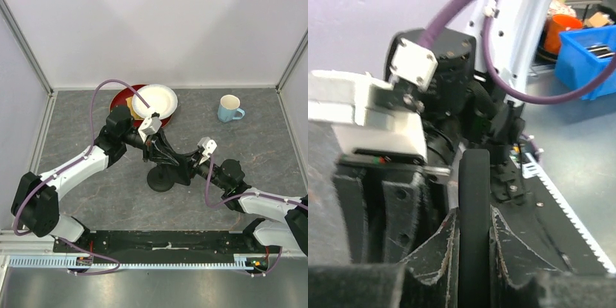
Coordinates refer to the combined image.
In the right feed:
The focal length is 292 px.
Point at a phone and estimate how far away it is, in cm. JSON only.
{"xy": [474, 184], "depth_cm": 11.8}
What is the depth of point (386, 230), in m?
0.189
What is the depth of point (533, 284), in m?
0.039
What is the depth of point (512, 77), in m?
0.408
